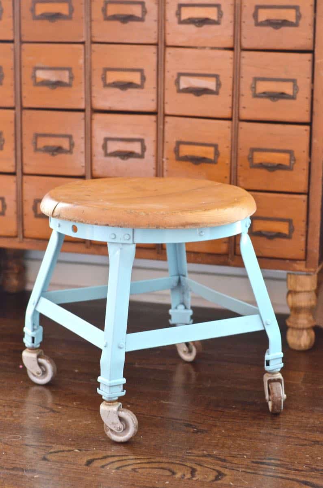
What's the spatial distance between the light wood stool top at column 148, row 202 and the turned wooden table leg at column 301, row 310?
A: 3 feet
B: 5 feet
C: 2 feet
C: 2 feet
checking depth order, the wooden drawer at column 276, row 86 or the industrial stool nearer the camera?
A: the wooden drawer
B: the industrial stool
B: the industrial stool
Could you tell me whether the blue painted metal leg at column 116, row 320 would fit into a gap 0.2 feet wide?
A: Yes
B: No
A: Yes
